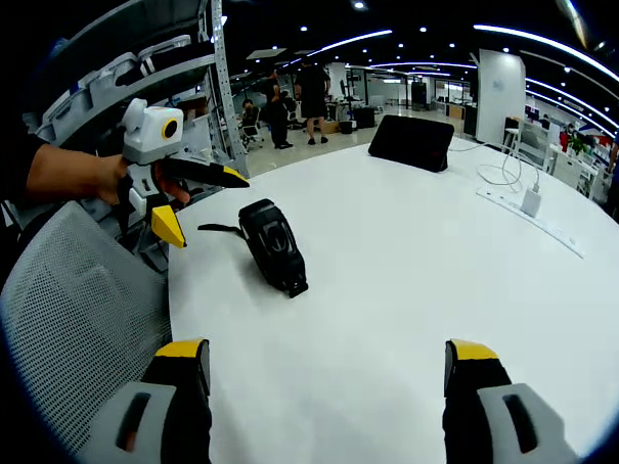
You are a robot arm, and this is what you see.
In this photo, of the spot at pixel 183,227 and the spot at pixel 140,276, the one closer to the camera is the spot at pixel 140,276.
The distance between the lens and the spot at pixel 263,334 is twenty centimetres.
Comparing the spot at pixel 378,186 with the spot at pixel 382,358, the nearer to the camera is the spot at pixel 382,358.
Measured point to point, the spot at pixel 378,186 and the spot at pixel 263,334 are thirty-five centimetres apart.
